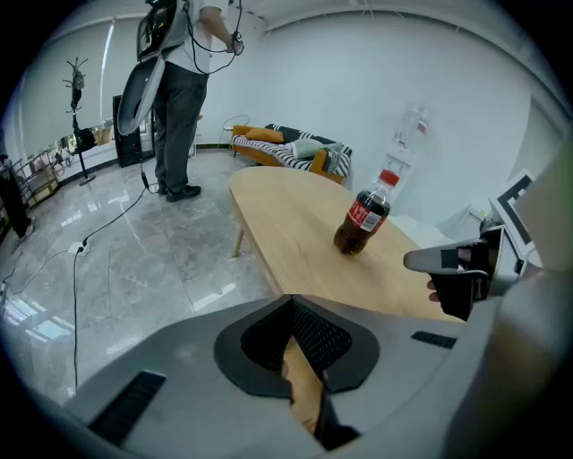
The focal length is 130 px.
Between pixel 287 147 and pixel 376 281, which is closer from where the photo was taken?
pixel 376 281

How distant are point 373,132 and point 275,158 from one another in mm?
1120

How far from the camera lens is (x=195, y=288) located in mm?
500

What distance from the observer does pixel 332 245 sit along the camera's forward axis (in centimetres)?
25.9

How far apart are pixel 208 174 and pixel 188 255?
1.14 meters

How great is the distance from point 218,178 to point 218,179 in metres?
0.03

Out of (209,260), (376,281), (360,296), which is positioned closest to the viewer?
(360,296)

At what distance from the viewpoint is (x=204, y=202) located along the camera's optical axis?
3.148ft

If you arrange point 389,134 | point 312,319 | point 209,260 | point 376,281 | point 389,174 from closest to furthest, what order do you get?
1. point 312,319
2. point 389,174
3. point 376,281
4. point 209,260
5. point 389,134

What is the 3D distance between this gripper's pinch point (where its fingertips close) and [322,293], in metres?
0.08

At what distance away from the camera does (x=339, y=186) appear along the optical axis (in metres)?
0.58

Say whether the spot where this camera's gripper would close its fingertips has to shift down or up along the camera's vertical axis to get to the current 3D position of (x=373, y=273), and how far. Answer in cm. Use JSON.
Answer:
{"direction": "down", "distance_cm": 3.1}

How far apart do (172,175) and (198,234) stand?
52.7 centimetres

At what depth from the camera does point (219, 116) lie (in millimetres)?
1878

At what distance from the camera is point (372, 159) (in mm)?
1267

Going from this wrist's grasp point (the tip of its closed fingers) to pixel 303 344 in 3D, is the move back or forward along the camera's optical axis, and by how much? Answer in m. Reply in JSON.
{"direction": "back", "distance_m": 0.026}

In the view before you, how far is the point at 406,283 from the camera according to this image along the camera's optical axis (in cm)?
22.4

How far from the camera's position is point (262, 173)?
463mm

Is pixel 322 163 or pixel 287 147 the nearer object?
pixel 322 163

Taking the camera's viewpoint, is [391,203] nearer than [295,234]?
No

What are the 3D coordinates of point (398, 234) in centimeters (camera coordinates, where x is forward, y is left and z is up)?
(38.8, -37.3, -1.7)

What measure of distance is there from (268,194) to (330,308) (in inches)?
12.54

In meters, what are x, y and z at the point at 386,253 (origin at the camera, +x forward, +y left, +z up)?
(0.286, -0.235, -0.058)

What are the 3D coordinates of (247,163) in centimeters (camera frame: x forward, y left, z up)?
(192.0, 64.8, 102.2)

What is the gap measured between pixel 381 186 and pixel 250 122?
119.24 inches

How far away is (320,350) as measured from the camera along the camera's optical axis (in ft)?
0.22

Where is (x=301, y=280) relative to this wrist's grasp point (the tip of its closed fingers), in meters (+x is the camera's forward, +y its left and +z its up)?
(0.074, -0.009, -0.018)
